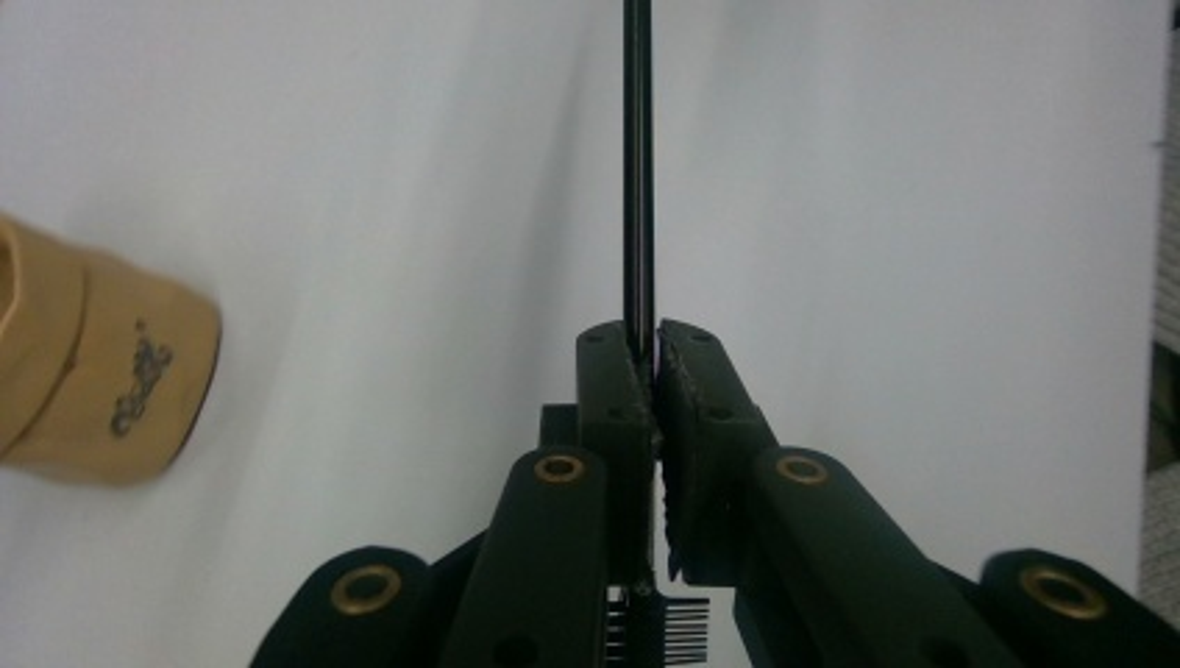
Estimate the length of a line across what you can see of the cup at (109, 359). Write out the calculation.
True size ~ 7.9 cm
Endpoints: (109, 254), (109, 482)
Apparent size = 482 - 254 = 228 px
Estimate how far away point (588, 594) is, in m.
0.054
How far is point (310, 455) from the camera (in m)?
0.224
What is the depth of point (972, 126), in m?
0.207
